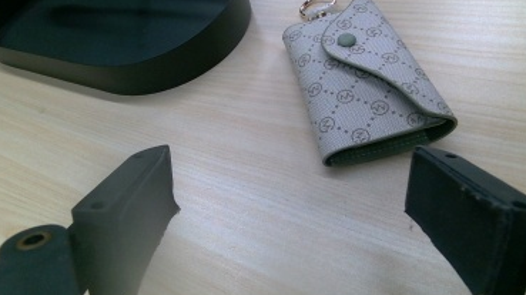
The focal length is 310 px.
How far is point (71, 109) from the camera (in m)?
0.23
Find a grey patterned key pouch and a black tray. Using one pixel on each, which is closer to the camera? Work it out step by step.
Grey patterned key pouch: at (381, 113), depth: about 15.1 cm
Black tray: at (120, 32), depth: about 27.8 cm
Comparison: 15.1 < 27.8
Answer: grey patterned key pouch
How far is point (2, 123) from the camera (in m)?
0.24
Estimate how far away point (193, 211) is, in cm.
16.6
